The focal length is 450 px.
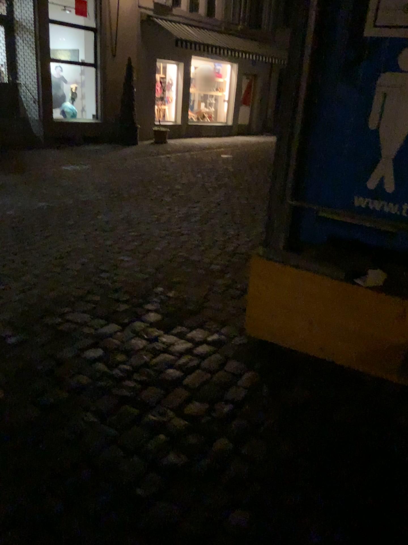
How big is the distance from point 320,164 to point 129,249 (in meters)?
2.38

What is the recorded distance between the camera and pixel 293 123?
228 centimetres

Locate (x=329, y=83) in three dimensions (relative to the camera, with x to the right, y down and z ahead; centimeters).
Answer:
(63, -91, 225)

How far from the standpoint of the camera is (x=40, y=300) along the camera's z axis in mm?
3242

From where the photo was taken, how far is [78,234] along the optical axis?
4.70m

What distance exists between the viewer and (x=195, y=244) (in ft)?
14.4

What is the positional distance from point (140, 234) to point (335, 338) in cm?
284

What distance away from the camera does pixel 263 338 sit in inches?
103

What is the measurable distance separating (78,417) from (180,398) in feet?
1.57

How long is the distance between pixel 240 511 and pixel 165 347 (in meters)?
1.18

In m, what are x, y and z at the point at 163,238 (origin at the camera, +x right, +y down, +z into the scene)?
(-0.40, -0.29, 4.61)

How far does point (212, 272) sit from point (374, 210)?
1710 millimetres

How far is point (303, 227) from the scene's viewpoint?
2465mm

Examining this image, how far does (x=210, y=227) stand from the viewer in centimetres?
495

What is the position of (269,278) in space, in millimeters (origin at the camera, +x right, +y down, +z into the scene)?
(368, 68, 2480)

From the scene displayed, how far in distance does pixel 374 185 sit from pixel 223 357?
1202 millimetres

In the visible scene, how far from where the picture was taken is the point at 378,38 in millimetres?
2012

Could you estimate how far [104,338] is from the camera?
272 centimetres
